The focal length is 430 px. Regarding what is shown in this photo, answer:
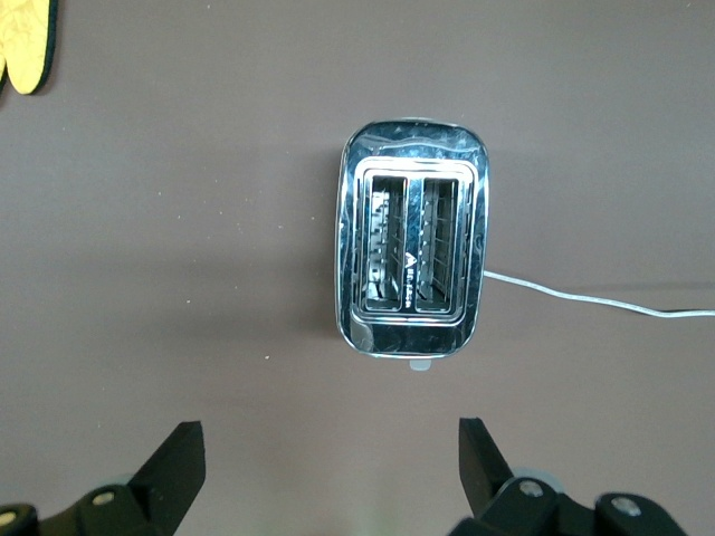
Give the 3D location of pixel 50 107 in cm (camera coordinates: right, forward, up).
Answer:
(-42.8, 59.2, 22.4)

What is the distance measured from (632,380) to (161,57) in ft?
2.732

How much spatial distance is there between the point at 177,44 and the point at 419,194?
41.1 cm

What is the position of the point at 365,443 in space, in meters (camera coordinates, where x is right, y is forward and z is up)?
(0.009, 0.672, -0.272)

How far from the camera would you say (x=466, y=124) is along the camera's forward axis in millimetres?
600

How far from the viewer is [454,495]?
687mm

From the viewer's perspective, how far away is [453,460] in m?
0.677

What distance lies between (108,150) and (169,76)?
134 mm

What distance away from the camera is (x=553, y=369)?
0.655m

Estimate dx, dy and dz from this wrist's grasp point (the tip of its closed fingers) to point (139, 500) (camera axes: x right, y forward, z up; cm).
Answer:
(-4.7, -5.2, -0.1)

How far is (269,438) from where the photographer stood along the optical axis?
2.194 ft

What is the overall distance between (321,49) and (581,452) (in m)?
0.719

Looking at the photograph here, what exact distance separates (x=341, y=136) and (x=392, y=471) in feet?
1.694

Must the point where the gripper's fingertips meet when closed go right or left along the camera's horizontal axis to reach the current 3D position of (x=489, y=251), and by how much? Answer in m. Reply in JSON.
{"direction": "right", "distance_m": 0.199}

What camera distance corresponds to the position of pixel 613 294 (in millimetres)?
638

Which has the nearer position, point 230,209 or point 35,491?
point 230,209

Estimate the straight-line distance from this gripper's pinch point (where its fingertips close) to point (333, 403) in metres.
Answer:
0.519

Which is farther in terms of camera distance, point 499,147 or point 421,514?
point 421,514

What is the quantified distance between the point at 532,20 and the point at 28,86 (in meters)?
0.688

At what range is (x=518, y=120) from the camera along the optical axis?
1.966 feet

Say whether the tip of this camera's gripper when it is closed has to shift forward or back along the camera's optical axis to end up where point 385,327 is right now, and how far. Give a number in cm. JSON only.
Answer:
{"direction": "forward", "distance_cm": 29.6}

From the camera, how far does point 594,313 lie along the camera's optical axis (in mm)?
642

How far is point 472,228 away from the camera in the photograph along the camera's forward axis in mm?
442

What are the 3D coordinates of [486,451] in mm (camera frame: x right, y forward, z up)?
(37, 127, -54)

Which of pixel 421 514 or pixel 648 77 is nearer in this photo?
pixel 648 77
